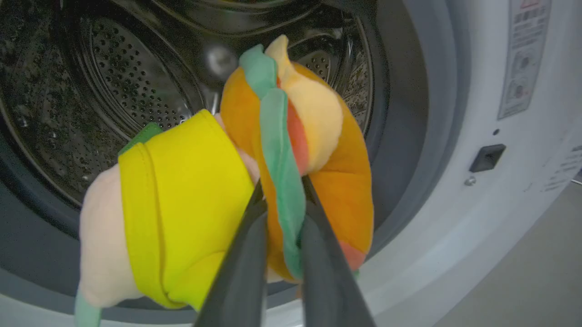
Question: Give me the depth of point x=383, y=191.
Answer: 173 millimeters

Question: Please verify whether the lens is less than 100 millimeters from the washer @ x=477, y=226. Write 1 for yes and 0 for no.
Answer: 0

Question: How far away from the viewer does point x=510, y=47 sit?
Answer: 106 millimeters

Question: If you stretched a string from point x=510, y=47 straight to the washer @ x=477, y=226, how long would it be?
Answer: 154 millimeters

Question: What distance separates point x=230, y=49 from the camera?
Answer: 429 millimeters

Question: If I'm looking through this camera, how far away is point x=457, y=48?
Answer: 100 millimeters

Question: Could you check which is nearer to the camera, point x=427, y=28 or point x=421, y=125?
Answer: point x=427, y=28

